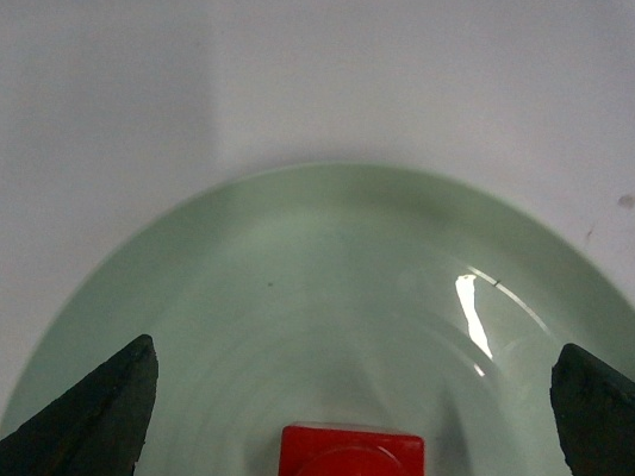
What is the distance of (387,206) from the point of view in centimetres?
15.4

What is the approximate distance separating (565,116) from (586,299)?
74 millimetres

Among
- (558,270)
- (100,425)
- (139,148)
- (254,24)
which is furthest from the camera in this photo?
(254,24)

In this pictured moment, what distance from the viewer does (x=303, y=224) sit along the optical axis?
15.4 centimetres

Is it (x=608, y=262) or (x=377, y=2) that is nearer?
(x=608, y=262)

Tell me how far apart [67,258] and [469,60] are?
0.532 ft

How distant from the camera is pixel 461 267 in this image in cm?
14.9

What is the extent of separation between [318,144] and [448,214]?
0.051 meters

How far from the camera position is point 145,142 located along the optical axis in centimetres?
17.2

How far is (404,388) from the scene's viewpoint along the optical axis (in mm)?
138

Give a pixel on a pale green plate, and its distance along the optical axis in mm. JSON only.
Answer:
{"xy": [315, 258], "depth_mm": 150}

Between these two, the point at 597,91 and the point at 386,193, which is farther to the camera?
the point at 597,91

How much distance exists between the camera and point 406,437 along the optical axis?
11.5 cm

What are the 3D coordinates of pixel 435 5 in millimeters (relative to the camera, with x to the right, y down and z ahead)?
(48, -95, 196)

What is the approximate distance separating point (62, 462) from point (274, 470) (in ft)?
0.247

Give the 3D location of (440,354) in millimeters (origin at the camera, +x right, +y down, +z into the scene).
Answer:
(36, 34, 141)

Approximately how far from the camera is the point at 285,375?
0.139 m

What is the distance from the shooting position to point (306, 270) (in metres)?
0.149
